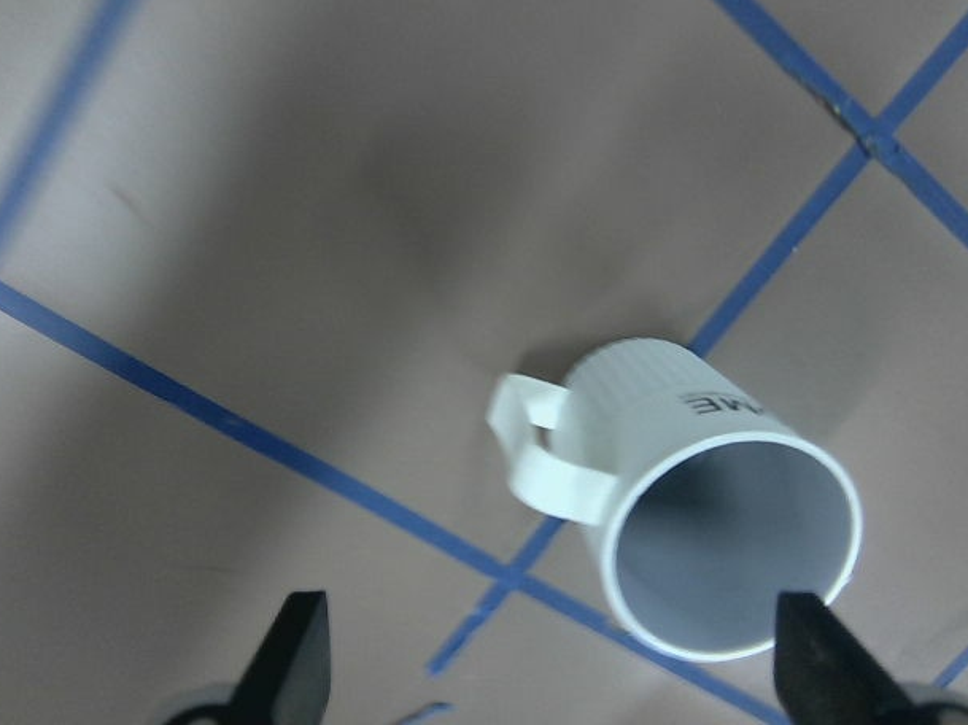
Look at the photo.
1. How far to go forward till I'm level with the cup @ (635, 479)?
The cup @ (635, 479): 9.0cm.
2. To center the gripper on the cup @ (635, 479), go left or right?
Right, no doubt.
